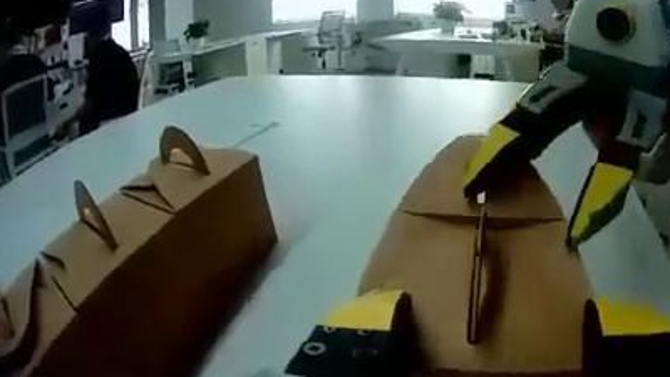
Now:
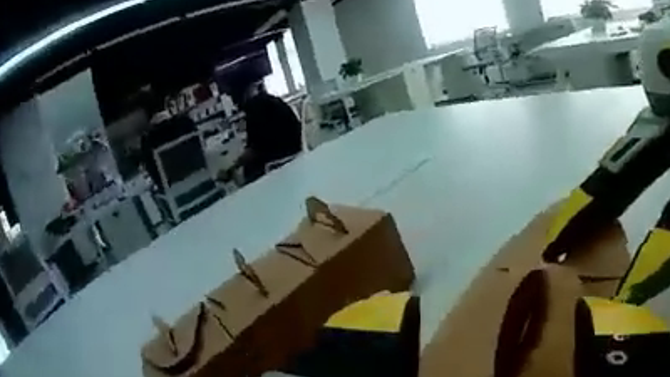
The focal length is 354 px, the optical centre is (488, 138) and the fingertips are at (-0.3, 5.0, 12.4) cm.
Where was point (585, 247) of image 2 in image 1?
[504, 187]
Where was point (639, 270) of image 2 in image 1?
[590, 201]
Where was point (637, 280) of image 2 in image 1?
[593, 209]
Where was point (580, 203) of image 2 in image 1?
[504, 139]
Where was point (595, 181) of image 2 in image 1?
[515, 120]
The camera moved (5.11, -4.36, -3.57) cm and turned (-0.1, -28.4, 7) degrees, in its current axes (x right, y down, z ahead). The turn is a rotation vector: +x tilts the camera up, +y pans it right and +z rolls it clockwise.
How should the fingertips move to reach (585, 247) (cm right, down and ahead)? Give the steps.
Match in image 1: (504, 187)
Lens distortion: small
With the camera's turn undone = (504, 187) rotated by (0.1, 28.4, -7) degrees = (708, 180)
Parallax in x = 708 - 585 = 123 px
Pixels from centre = 708 - 488 = 220 px
Depth = (focal length * move right - pixels from centre * move ahead) / parallax = (354 * 5.11 - 220 * (-3.57)) / 123 = (1808.94 - (-785.4)) / 123 = 2594.34 / 123 = 21.1 cm
Right of the camera ~ 6.1 cm
Down from the camera ~ 6.9 cm
Offset = (right, down, depth) - fingertips = (6.1, 6.9, 21.1) - (-0.3, 5.0, 12.4) = (6.4, 1.9, 8.7) cm
Between the fingers? no
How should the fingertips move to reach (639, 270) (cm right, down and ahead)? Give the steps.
Match in image 1: (590, 201)
Lens distortion: large, but it has little effect on this depth
With the camera's turn undone = (590, 201) rotated by (0.1, 28.4, -7) degrees = (846, 192)
Parallax in x = 846 - 639 = 207 px
Pixels from centre = 846 - 488 = 358 px
Depth = (focal length * move right - pixels from centre * move ahead) / parallax = (354 * 5.11 - 358 * (-3.57)) / 207 = (1808.94 - (-1278.06)) / 207 = 3087 / 207 = 14.9 cm
Right of the camera ~ 7.1 cm
Down from the camera ~ 6.3 cm
Offset = (right, down, depth) - fingertips = (7.1, 6.3, 14.9) - (-0.3, 5.0, 12.4) = (7.4, 1.3, 2.5) cm
Between the fingers? no
